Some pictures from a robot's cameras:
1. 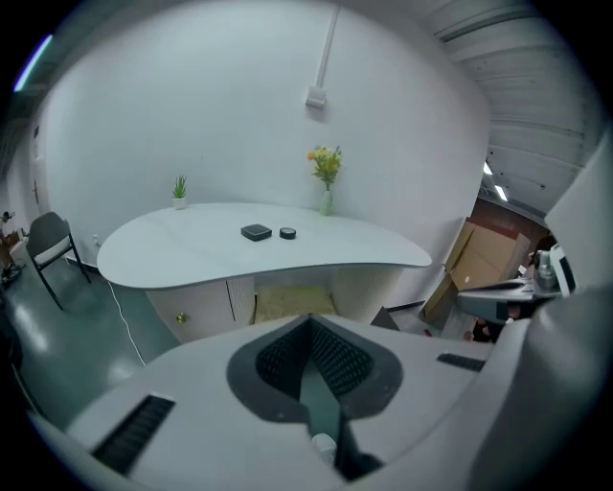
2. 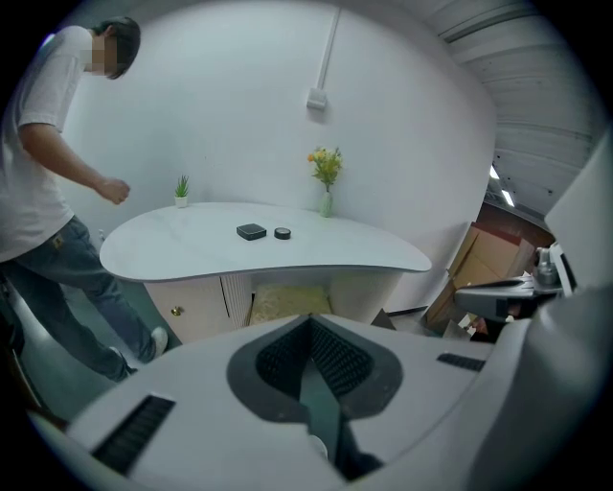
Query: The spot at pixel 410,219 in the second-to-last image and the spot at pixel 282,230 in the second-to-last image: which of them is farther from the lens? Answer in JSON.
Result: {"estimate": "spot at pixel 410,219 in the second-to-last image"}
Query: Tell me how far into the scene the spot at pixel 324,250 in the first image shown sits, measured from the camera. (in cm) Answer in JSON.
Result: {"estimate_cm": 42.3}
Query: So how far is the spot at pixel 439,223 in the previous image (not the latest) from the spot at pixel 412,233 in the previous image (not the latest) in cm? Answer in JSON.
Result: {"estimate_cm": 39.0}
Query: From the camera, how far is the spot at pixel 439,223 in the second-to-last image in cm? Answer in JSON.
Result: {"estimate_cm": 121.8}
